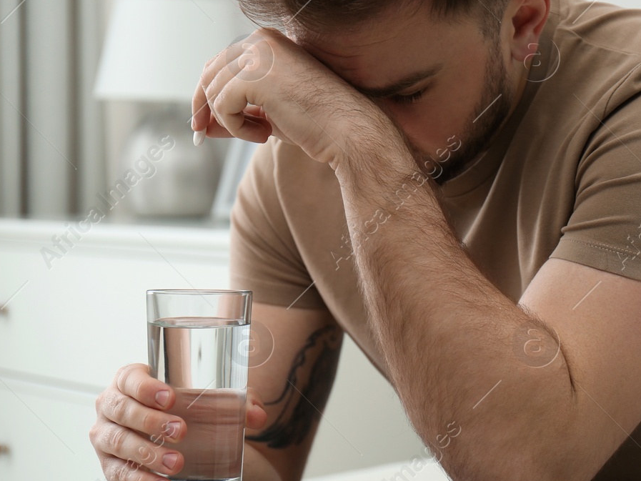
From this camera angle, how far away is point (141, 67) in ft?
6.90

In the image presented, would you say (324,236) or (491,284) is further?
(324,236)

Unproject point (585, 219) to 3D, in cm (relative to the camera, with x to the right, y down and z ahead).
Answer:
(22, -2, 80)

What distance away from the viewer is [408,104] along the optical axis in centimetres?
92

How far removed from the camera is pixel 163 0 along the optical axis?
6.96 ft

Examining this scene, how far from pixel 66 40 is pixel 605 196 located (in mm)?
1980

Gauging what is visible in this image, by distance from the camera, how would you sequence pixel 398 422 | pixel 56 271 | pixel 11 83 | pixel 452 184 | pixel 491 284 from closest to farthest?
pixel 491 284
pixel 452 184
pixel 398 422
pixel 56 271
pixel 11 83

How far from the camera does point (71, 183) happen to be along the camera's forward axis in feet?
8.54

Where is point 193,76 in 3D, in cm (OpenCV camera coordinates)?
(-26, -34, 209)

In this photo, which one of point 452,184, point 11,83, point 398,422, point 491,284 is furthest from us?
point 11,83

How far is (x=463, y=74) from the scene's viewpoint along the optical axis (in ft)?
2.95

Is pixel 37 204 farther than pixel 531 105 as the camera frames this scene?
Yes

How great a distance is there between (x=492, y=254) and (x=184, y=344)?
368 millimetres

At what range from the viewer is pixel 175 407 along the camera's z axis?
30.6 inches

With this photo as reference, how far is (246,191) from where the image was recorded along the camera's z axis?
3.76 feet

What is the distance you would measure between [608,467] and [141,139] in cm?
152

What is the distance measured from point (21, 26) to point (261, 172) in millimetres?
1536

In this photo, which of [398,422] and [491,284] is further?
[398,422]

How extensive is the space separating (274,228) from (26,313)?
43.7 inches

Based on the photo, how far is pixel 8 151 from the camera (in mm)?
2456

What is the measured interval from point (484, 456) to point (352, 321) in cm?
36

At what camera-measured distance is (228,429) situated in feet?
2.52

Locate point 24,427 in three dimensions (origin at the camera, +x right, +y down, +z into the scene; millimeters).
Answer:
(-597, 378, 2095)
